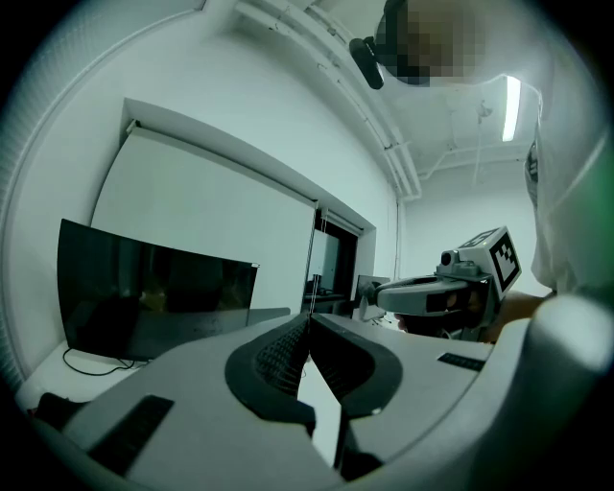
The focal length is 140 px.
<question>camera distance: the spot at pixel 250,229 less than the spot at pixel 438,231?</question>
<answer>yes</answer>
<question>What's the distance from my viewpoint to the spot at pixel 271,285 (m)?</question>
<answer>0.90</answer>
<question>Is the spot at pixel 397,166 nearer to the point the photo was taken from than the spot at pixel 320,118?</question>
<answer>no</answer>
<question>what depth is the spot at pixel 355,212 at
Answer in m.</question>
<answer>1.37</answer>
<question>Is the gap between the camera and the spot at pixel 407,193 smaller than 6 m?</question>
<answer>yes</answer>
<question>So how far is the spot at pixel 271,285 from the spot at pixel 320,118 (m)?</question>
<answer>1.49</answer>
